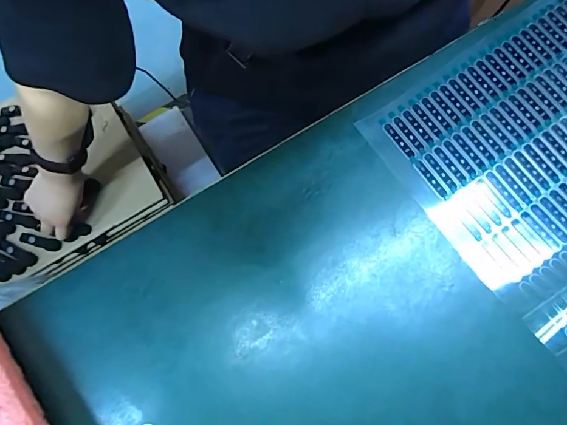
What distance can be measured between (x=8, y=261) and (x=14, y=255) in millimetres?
18

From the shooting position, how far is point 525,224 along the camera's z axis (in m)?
0.268

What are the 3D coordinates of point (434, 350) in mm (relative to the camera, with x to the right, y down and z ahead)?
(102, 93, 259)

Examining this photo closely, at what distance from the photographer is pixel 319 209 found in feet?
0.923

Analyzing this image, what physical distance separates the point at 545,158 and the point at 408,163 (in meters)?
0.098

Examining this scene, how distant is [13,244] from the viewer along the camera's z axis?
59.4 centimetres

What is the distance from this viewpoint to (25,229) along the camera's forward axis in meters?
0.604

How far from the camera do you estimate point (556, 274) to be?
0.833 ft

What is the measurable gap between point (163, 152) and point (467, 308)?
2.860ft

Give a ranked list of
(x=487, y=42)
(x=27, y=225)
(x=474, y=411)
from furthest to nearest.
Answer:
(x=27, y=225), (x=487, y=42), (x=474, y=411)

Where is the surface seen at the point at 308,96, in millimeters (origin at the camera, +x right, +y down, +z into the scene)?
(23, -106, 347)

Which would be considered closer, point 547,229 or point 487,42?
point 547,229

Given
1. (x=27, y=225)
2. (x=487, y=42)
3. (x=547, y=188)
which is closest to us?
(x=547, y=188)

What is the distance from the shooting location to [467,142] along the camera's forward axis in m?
0.285

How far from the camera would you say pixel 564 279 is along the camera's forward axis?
0.822 feet

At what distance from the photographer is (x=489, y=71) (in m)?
0.295

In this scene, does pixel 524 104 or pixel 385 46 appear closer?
pixel 524 104

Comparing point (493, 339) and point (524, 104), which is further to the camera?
point (524, 104)

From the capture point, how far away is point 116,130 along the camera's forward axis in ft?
2.073

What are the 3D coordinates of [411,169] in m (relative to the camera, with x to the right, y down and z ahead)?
(0.094, -0.032, 0.283)

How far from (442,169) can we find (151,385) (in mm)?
261

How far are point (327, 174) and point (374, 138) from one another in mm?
45

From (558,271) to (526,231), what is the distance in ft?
0.104
